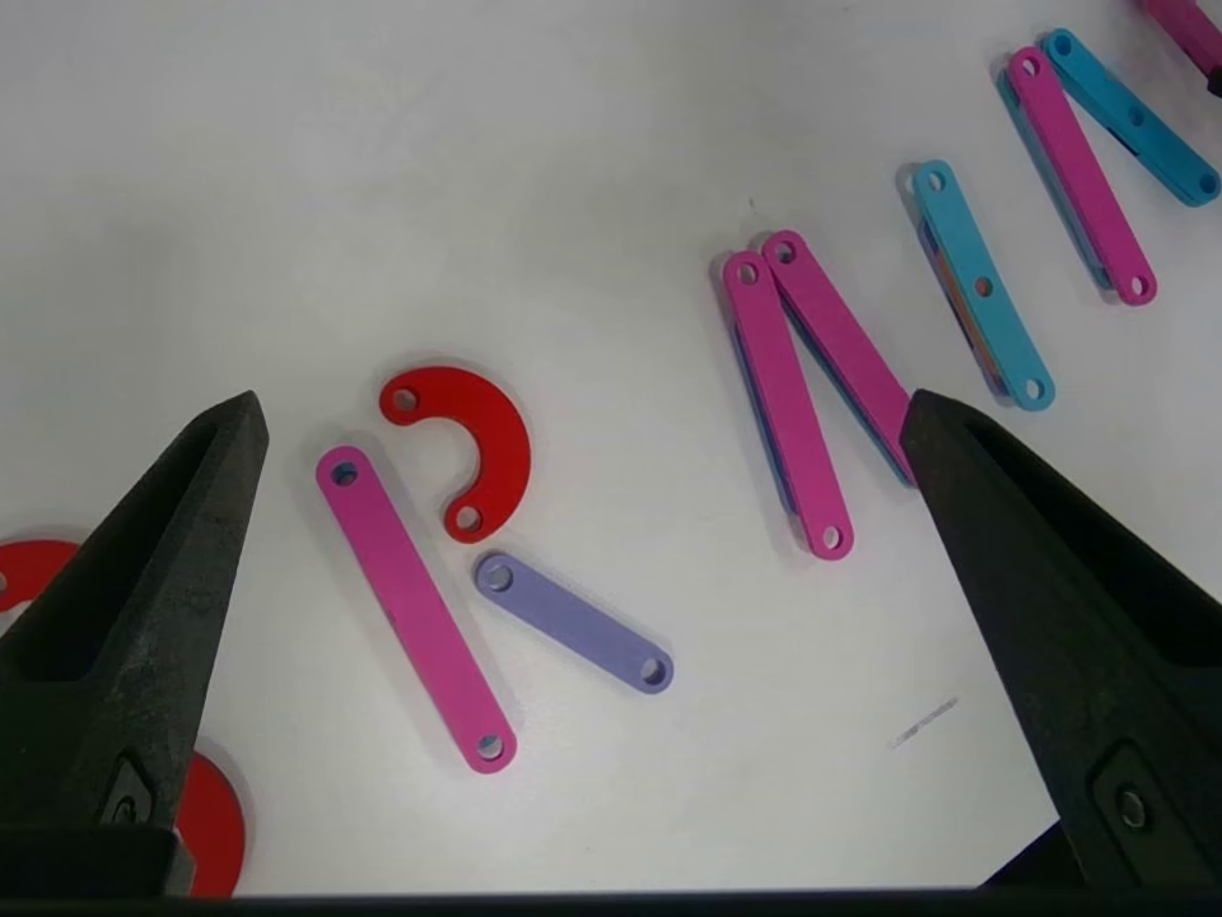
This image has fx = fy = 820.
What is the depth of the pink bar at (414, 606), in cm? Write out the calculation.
Real span ≈ 13.1 cm
Edge pixels: (331, 450), (500, 768)
Span in the image = √((500 − 331)² + (768 − 450)²) = 360 px
Depth = focal length × real span / span in the image = 820 × 13.1 / 360 = 29.8 cm
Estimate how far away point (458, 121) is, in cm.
32.3
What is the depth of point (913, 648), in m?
0.349
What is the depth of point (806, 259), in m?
0.338
